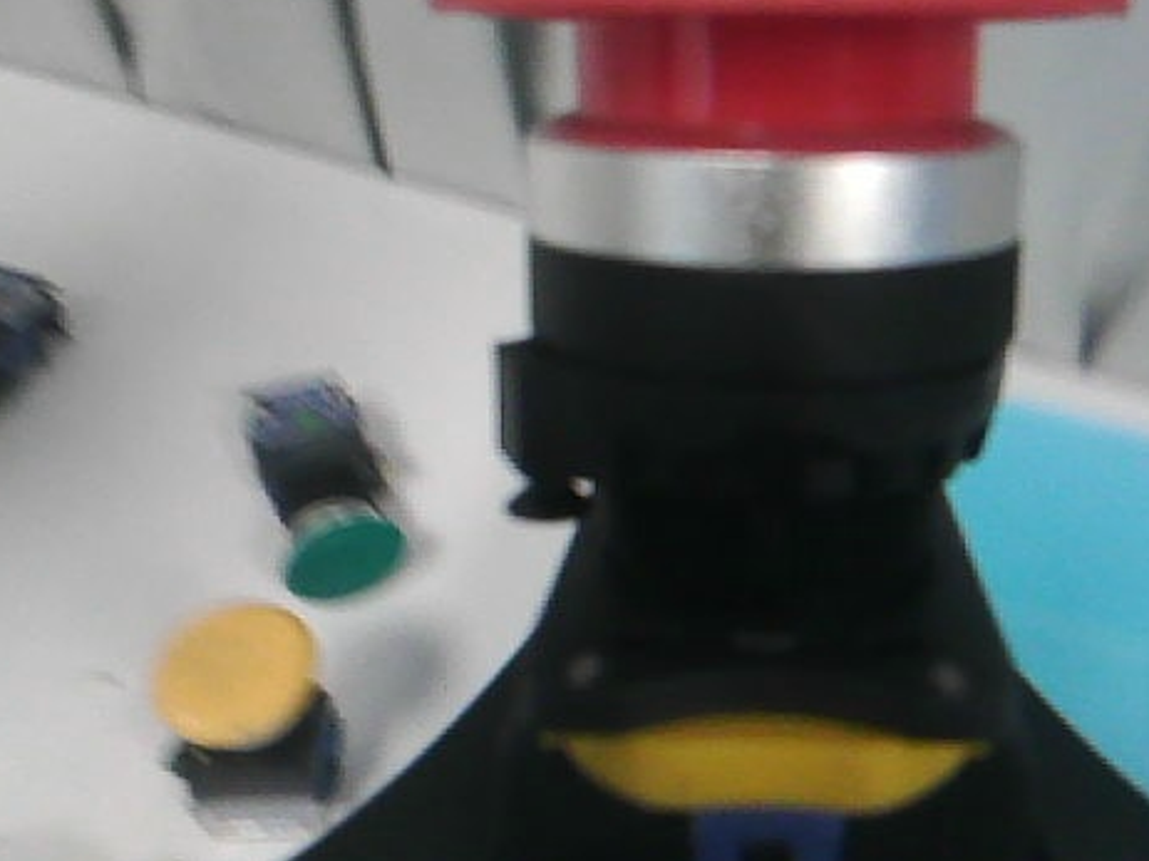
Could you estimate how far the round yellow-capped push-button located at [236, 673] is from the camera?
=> The round yellow-capped push-button located at [236, 673] sits about 30.5 cm away.
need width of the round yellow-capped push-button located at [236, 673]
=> Something like 3.7 cm.
